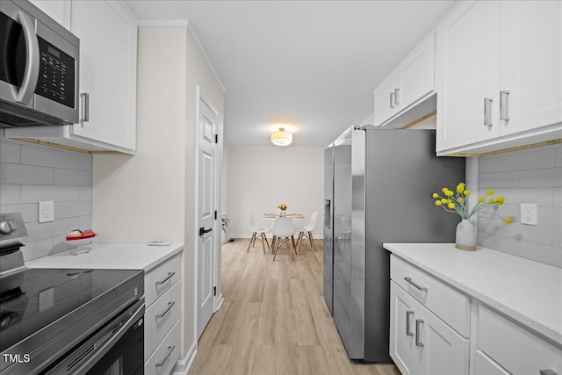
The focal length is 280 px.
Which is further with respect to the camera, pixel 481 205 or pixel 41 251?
pixel 481 205

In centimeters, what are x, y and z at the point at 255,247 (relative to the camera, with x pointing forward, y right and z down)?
(641, -59, 136)

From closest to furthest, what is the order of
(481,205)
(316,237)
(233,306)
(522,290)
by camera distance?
(522,290)
(481,205)
(233,306)
(316,237)

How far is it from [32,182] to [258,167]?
243 inches

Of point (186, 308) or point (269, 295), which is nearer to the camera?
point (186, 308)

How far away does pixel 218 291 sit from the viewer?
3.07 meters

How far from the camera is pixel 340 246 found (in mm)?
2523

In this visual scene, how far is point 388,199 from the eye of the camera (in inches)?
80.7

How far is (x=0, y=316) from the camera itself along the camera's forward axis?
0.84 meters

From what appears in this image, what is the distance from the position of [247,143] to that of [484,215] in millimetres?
5806

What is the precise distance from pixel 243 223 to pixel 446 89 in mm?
6358

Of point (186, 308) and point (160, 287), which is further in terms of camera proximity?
point (186, 308)

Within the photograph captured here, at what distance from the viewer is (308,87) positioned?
3.22 m

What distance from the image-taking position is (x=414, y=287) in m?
1.64

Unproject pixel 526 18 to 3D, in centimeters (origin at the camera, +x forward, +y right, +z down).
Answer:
(125, 109, -75)

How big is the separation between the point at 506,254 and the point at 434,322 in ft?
2.24

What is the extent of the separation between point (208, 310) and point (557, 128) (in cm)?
276

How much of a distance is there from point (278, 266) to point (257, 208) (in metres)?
2.96

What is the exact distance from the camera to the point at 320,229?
7.66 m

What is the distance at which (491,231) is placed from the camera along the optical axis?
1827 mm

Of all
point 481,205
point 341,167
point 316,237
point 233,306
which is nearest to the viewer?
point 481,205

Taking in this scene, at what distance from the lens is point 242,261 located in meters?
5.09

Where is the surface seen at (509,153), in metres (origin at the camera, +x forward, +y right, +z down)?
(1.71, 1.39, -0.21)
